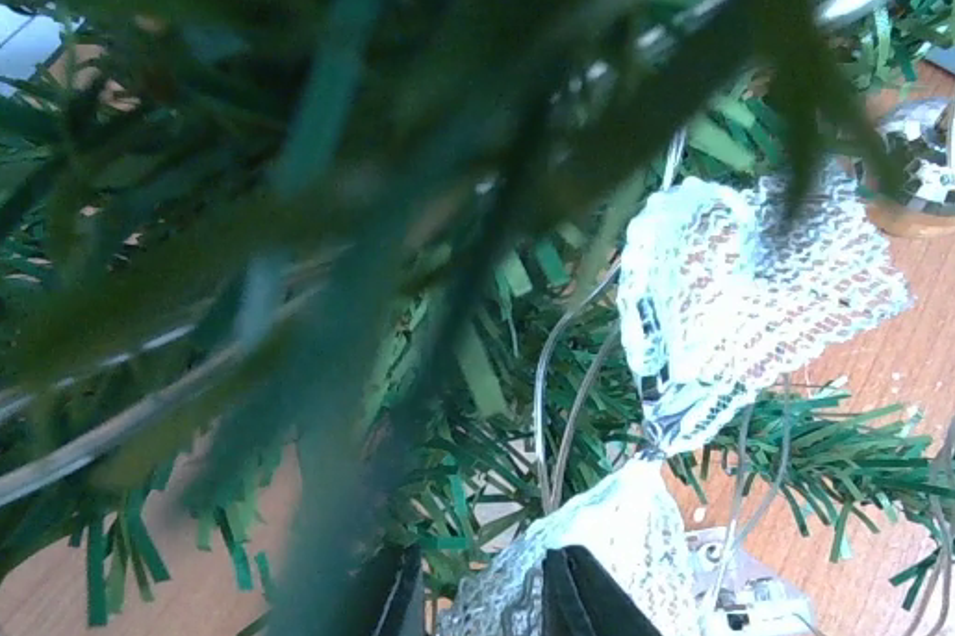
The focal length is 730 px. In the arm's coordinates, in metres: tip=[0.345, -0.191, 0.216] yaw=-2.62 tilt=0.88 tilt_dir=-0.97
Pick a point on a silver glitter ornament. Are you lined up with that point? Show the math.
Silver glitter ornament: pixel (928, 206)
Where the gripper would land if lowered vertically: (487, 596)
Error right in the picture ≈ 0.111 m
Error up in the picture ≈ 0.100 m
Picture right, in the arm's axes = (cos(yaw), sin(yaw)) = (cos(-2.62), sin(-2.62)) = (-0.867, -0.498)
Picture up, in the arm's axes = (-sin(yaw), cos(yaw)) = (0.498, -0.867)
Move = error right * picture right + error up * picture up = 0.111 * (-0.867, -0.498) + 0.100 * (0.498, -0.867) = (-0.046, -0.142) m
Goal = tip + move = (0.345, -0.191) + (-0.046, -0.142) = (0.299, -0.333) m
Distance to move = sqrt((-0.046)^2 + (-0.142)^2) = 0.149 m
Lined up (within 0.02 m)? 0.149 >= 0.02, so no
